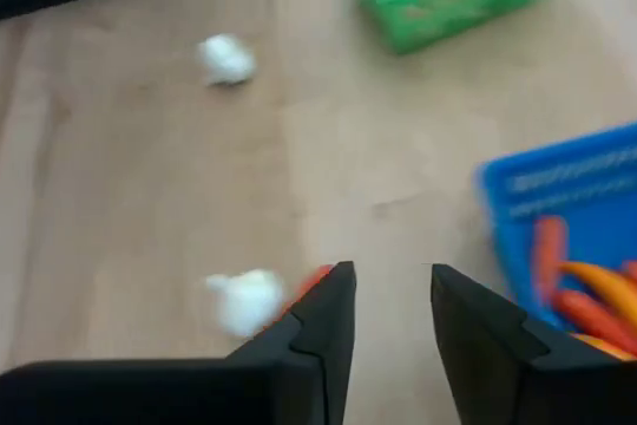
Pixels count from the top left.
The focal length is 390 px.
The side of the image the blue basket at x=636, y=181 must move toward to reach the green basket at x=416, y=21 is the left.
Which way the white bulb at x=228, y=59 moves to reach the blue basket at x=636, y=181, left or right in the image: right.
Considering only the image's vertical axis, the way the blue basket at x=636, y=181 lies from the green basket at x=416, y=21 is down.
Vertical direction in the photo, the blue basket at x=636, y=181 to the white bulb at x=228, y=59: up.
